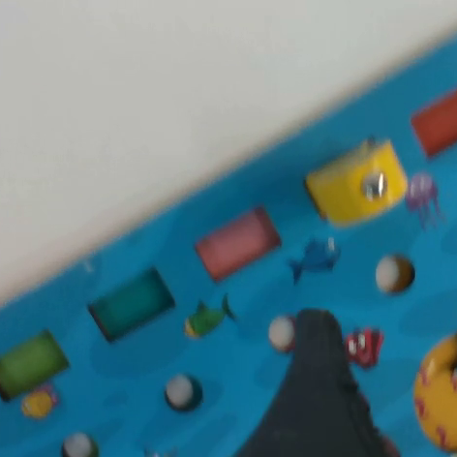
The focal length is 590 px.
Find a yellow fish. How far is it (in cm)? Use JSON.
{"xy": [39, 403], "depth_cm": 20.0}
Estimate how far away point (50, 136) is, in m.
0.193
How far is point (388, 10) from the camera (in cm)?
18.7
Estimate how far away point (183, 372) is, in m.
0.199
